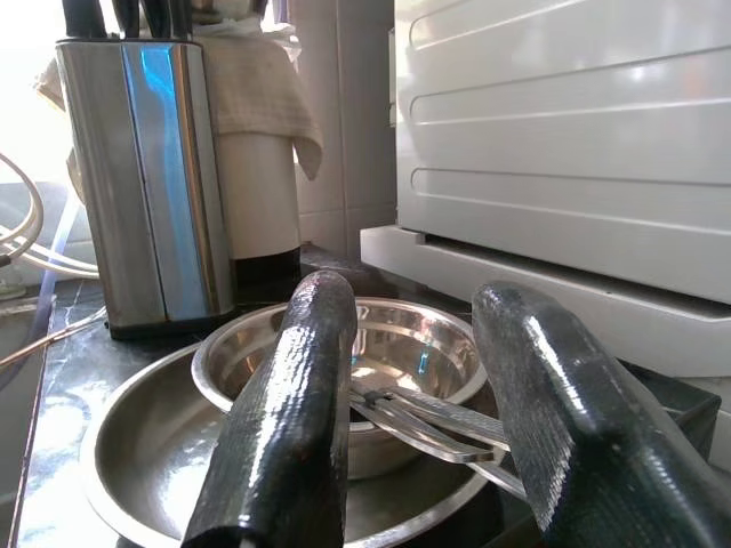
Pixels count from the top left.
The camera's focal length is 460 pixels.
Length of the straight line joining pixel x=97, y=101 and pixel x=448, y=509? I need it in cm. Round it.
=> 37 centimeters
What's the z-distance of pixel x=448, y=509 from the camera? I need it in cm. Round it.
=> 15 centimeters
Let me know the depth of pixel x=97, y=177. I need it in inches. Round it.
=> 14 inches
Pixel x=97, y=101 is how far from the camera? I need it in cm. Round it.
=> 35 centimeters
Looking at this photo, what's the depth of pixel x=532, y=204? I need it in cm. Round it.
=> 43 centimeters
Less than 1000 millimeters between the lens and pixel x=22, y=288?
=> Yes
